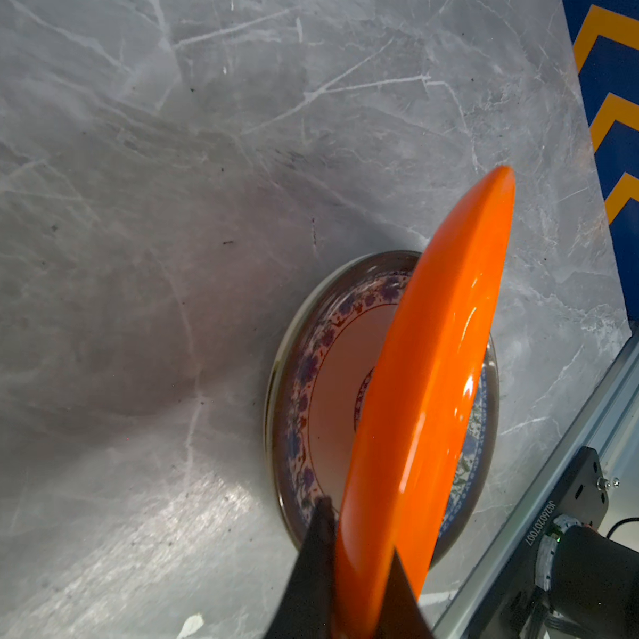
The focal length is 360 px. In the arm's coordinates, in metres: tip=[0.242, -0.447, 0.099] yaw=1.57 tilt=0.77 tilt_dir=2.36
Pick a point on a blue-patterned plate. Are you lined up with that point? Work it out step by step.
Blue-patterned plate: at (325, 387)
Going straight down, the gripper lands at: (240, 443)
Gap right in the image ~ 0.028 m
Gap up in the image ~ 0.024 m
Image right, in the arm's axes = (cos(yaw), sin(yaw)) = (cos(1.57), sin(1.57)) = (0.001, 1.000)
Image up, in the arm's axes = (-sin(yaw), cos(yaw)) = (-1.000, 0.001)
Move = gap right * image right + gap up * image up = 0.028 * (0.001, 1.000) + 0.024 * (-1.000, 0.001) = (-0.024, 0.028) m
New position = tip + move = (0.242, -0.447) + (-0.024, 0.028) = (0.218, -0.419) m
Distance to move = sqrt((-0.024)**2 + 0.028**2) = 0.037 m
Lined up (within 0.02 m)? 0.037 >= 0.02, so no
